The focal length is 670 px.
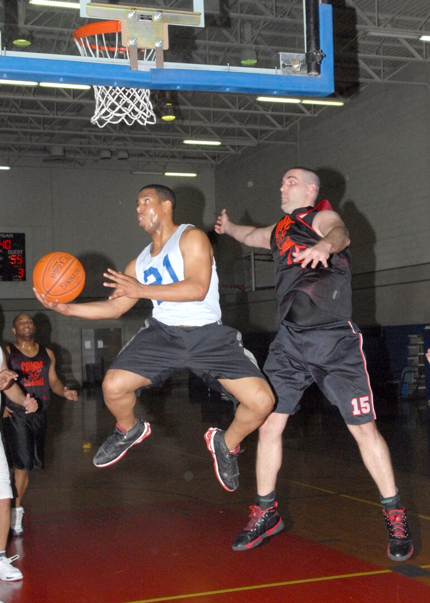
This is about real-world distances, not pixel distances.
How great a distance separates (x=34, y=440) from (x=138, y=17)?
3.50 meters

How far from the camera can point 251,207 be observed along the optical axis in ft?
74.8

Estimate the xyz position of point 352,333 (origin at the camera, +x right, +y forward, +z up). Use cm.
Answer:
(90, 439, -21)

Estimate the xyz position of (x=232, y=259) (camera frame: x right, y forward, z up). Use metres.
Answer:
(0.63, 23.84, 1.49)

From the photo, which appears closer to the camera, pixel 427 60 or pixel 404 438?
pixel 404 438

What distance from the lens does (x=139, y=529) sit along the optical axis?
5.18 m

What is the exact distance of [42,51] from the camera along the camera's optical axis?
463 cm

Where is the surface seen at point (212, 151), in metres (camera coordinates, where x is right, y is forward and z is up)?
(-0.10, 23.28, 5.19)

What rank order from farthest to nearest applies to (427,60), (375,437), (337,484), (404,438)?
(427,60)
(404,438)
(337,484)
(375,437)

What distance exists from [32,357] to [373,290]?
12582 mm

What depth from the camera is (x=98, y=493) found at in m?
6.54

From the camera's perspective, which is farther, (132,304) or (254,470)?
(254,470)

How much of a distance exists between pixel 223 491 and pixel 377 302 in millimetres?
11794

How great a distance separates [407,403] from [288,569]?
11503 millimetres

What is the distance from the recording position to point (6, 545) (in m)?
4.70

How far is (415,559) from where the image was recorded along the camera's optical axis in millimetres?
4281

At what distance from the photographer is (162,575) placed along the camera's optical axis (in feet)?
13.4

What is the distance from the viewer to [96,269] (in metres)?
23.5

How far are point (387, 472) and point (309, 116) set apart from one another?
1707cm

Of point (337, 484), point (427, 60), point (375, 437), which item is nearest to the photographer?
point (375, 437)

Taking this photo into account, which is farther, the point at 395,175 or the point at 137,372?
the point at 395,175

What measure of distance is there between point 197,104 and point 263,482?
1616 cm

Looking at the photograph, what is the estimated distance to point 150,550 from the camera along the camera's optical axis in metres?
4.62
